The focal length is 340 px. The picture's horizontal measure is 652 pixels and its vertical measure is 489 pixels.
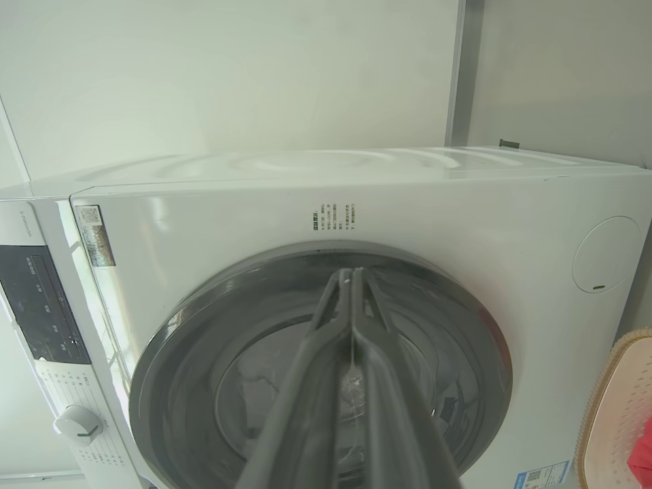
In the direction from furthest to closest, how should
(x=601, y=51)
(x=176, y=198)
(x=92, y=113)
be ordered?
(x=92, y=113), (x=601, y=51), (x=176, y=198)

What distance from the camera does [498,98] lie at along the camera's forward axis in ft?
2.860

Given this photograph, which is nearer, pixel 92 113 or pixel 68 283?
pixel 68 283

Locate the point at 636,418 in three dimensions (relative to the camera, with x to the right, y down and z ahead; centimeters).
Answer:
(40.3, 22.6, 36.1)

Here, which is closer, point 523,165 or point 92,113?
point 523,165

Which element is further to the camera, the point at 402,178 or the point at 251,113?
the point at 251,113

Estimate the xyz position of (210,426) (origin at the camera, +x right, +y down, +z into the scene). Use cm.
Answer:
(-15.4, 24.4, 44.9)

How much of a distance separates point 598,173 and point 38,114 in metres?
1.223

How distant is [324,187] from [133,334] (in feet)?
0.936

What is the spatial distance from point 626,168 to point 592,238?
12.4 cm

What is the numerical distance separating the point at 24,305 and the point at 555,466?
0.884 metres

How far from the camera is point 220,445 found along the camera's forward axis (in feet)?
1.520

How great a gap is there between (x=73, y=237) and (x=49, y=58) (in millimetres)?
773

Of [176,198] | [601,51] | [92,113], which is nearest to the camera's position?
[176,198]

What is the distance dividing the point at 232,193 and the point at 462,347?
0.336m

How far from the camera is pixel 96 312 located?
1.352ft

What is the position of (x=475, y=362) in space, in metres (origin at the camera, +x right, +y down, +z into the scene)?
(0.201, 0.159, 0.420)

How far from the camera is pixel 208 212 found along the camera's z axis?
15.01 inches

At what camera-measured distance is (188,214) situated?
381 millimetres

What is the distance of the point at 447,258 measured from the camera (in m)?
0.406

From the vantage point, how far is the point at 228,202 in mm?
379

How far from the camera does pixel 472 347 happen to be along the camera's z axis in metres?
0.409

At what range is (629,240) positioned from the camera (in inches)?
16.57
